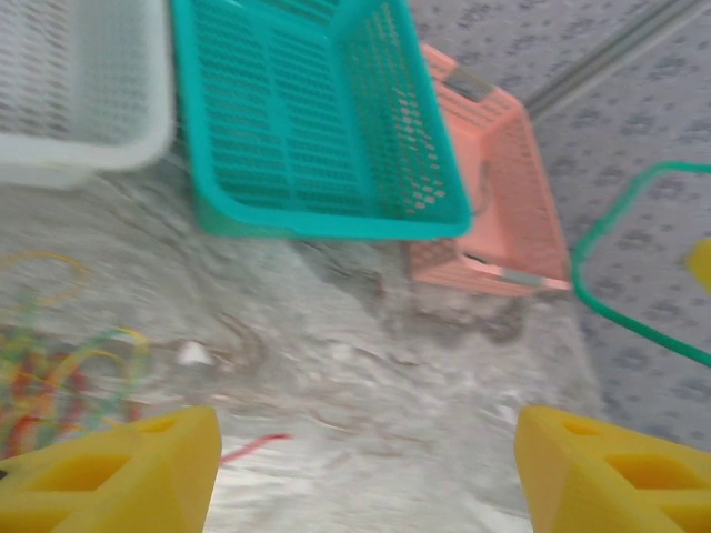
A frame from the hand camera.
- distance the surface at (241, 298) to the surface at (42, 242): 14.3 cm
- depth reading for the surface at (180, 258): 34.4 cm
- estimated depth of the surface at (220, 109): 41.3 cm
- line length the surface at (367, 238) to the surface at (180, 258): 14.9 cm
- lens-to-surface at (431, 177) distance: 43.9 cm
